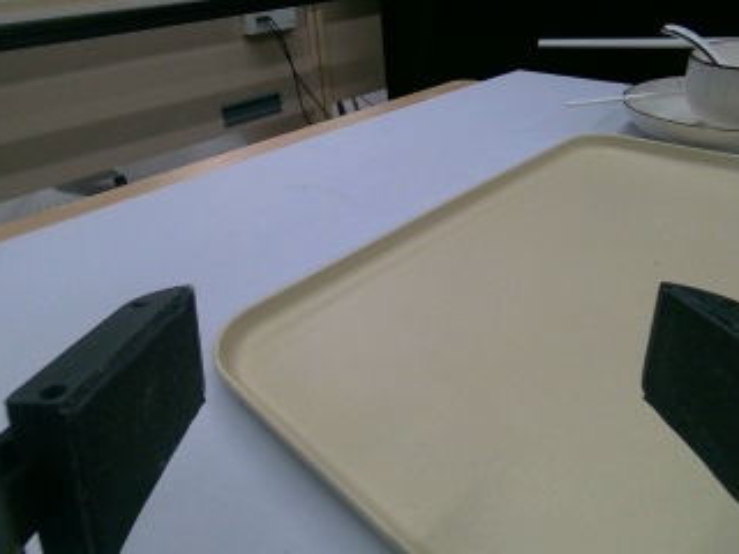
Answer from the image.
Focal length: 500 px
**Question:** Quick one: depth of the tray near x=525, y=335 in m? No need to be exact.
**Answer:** 0.23 m.

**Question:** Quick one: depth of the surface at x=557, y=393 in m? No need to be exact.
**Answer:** 0.20 m.

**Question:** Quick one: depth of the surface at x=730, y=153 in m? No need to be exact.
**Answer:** 0.37 m.

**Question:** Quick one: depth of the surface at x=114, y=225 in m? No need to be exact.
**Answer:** 0.37 m.

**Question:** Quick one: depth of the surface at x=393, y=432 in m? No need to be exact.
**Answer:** 0.19 m.

